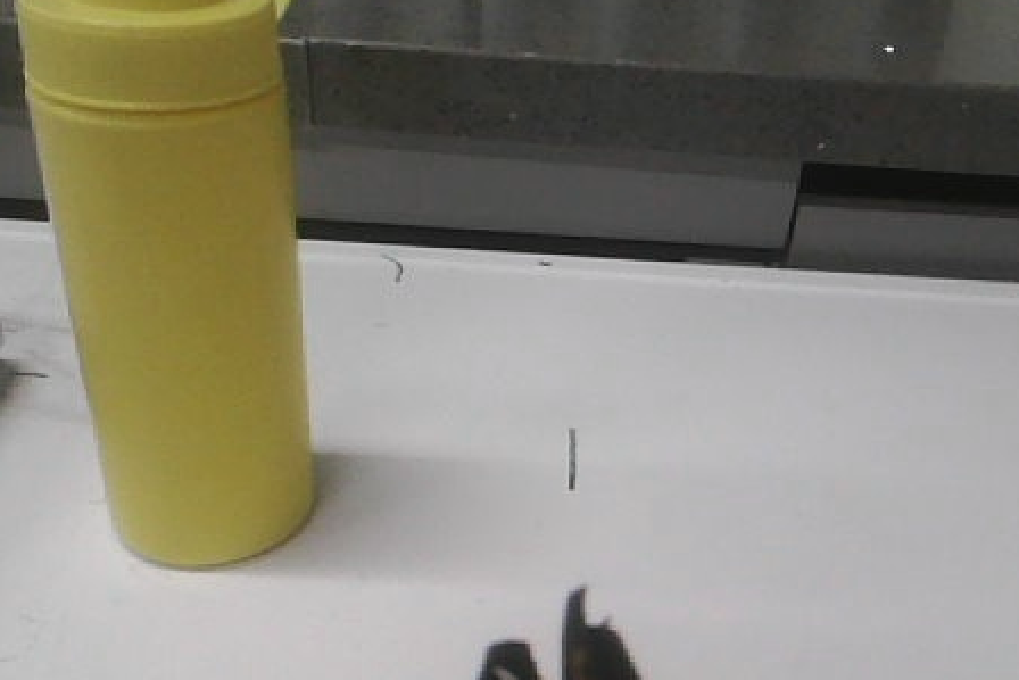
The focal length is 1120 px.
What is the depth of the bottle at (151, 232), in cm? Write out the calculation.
True size ≈ 5.9 cm
Edge pixels: (56, 233), (295, 232)
Size in the image = √((295 - 56)² + (233 - 232)²) = 239 px
Distance = focal length × true size / size in the image = 1120 × 5.9 / 239 = 27.6 cm
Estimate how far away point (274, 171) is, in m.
0.29
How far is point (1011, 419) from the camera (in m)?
0.44
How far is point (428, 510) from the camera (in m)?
0.37
